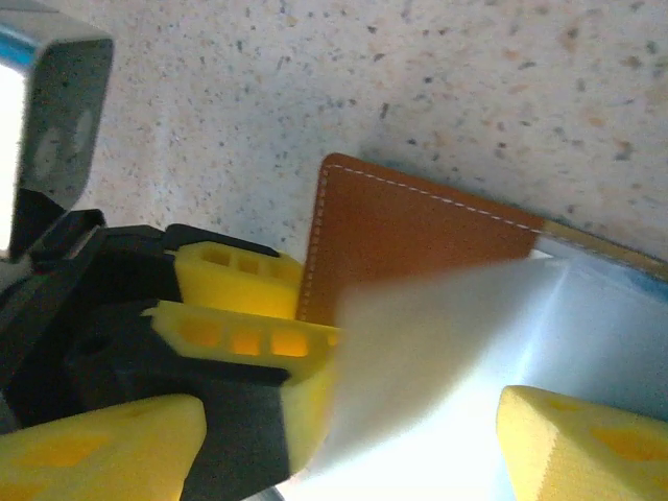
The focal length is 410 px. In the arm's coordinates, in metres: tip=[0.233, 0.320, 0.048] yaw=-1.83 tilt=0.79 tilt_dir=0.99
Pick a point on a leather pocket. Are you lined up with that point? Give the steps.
Leather pocket: at (407, 230)
Where the gripper would land, going straight down: (419, 357)
Error right in the image: about -0.002 m
Error up in the image: about 0.037 m
Image right, in the arm's axes = (cos(yaw), sin(yaw)) = (cos(-1.83), sin(-1.83)) = (-0.256, -0.967)
Image up, in the arm's axes = (-sin(yaw), cos(yaw)) = (0.967, -0.256)
Move = error right * image right + error up * image up = -0.002 * (-0.256, -0.967) + 0.037 * (0.967, -0.256) = (0.036, -0.008) m
Goal = tip + move = (0.233, 0.320) + (0.036, -0.008) = (0.269, 0.312) m
Length of the move = sqrt(0.036^2 + (-0.008)^2) = 0.037 m
Lined up (within 0.02 m)? 0.037 >= 0.02, so no
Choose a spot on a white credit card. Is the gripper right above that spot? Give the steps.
White credit card: at (438, 365)
Where the gripper would land, going straight down: (419, 357)
Error right in the image: about 0.007 m
Error up in the image: about -0.001 m
Image right, in the arm's axes = (cos(yaw), sin(yaw)) = (cos(-1.83), sin(-1.83)) = (-0.256, -0.967)
Image up, in the arm's axes = (-sin(yaw), cos(yaw)) = (0.967, -0.256)
Move = error right * image right + error up * image up = 0.007 * (-0.256, -0.967) + (-0.001) * (0.967, -0.256) = (-0.003, -0.007) m
Goal = tip + move = (0.233, 0.320) + (-0.003, -0.007) = (0.230, 0.313) m
Length of the move = sqrt((-0.003)^2 + (-0.007)^2) = 0.008 m
Lined up (within 0.02 m)? 0.008 < 0.02, so yes
